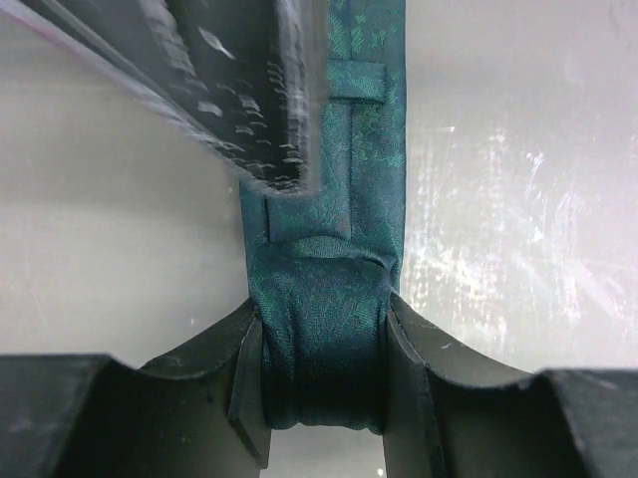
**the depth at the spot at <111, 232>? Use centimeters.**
15.7 cm

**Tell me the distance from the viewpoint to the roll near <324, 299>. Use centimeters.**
12.0 cm

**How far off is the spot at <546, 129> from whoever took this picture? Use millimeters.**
148 mm

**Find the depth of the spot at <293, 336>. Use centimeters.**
11.8 cm

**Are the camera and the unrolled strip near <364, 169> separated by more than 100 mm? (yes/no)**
yes

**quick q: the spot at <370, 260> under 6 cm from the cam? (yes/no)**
no

